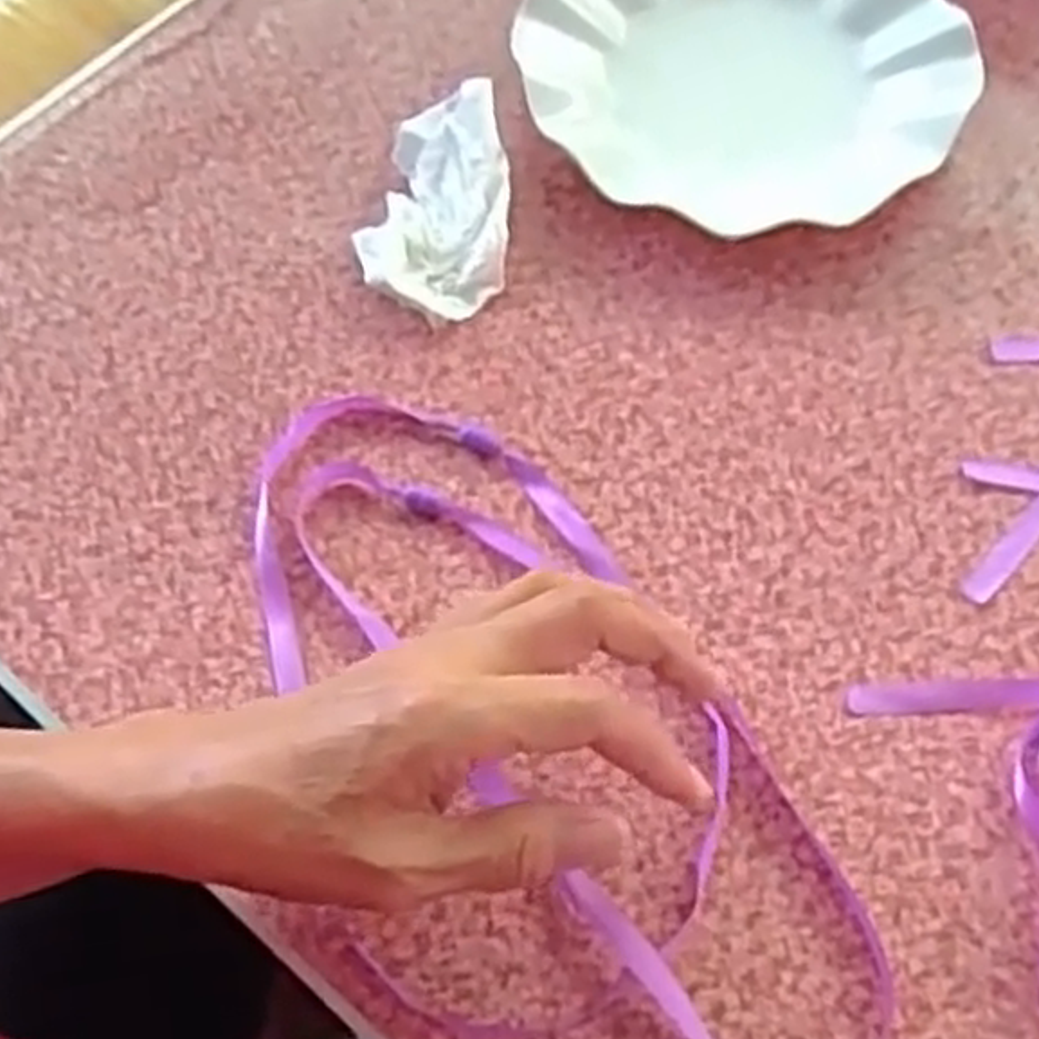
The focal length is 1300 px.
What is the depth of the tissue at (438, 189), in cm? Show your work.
Edges: (466, 80), (458, 324)
Real span ≈ 9.9 cm
Apparent span = √((466 - 458)² + (324 - 80)²) = 244 px
Depth = focal length · real span / apparent span = 1300 · 9.9 / 244 = 52.7 cm
